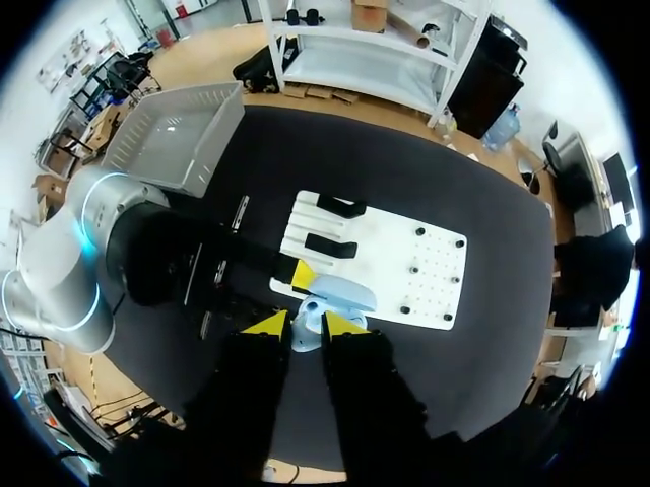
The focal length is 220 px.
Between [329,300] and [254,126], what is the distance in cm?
37.2

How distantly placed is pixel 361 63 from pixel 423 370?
1.815 metres

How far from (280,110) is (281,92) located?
124.8cm

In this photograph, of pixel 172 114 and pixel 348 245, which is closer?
pixel 348 245

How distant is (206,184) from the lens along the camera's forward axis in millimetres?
341

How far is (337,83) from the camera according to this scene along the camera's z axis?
3.870ft

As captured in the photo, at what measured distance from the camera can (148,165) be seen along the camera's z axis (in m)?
0.374

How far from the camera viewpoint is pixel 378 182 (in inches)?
13.13

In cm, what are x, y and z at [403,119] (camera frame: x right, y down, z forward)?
(63.6, -82.2, 124.3)

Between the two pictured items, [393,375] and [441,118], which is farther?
[441,118]

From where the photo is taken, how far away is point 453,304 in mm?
279

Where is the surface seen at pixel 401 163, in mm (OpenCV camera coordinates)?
(157, -129, 341)

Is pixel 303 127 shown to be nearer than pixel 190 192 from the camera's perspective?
No

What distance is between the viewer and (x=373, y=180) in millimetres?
335

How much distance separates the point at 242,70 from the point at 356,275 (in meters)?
1.768

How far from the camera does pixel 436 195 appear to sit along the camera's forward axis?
0.325 meters

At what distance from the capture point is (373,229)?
12.23 inches
